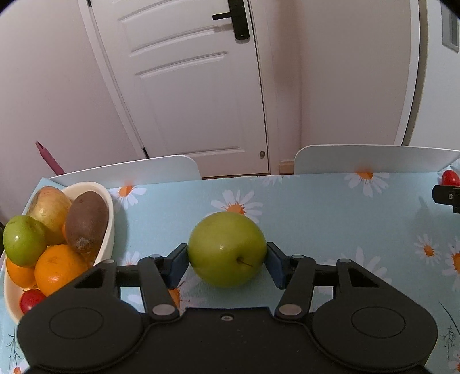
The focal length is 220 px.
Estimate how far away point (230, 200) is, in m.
0.214
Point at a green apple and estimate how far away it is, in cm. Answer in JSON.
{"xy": [227, 246], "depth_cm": 12.4}
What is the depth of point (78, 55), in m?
0.672
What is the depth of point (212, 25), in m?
0.716
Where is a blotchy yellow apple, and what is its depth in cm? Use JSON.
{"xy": [50, 205], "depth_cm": 17.5}
